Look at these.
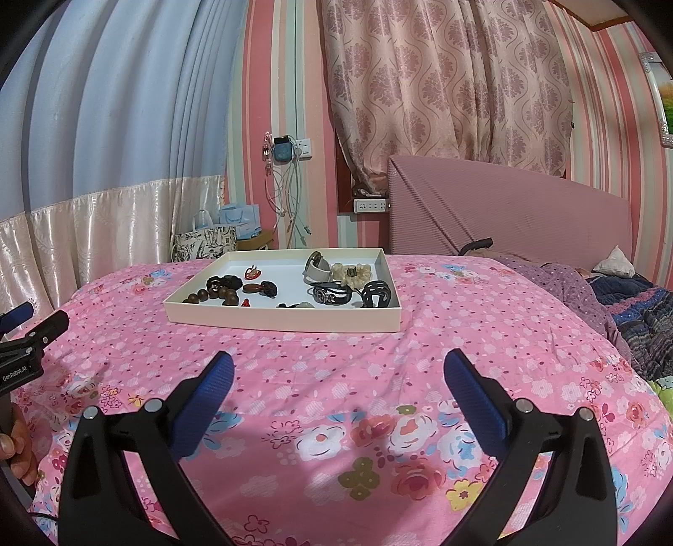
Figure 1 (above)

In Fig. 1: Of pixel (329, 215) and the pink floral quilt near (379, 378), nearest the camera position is the pink floral quilt near (379, 378).
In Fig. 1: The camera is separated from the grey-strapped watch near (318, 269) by 0.429 metres.
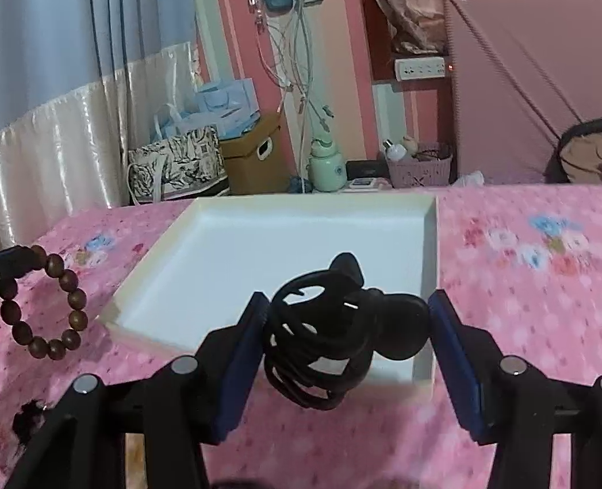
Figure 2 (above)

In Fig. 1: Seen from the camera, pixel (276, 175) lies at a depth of 1.122 metres.
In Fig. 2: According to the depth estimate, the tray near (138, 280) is 0.387 metres from the camera.
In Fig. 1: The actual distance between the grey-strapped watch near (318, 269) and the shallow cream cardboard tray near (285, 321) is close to 0.142 metres.
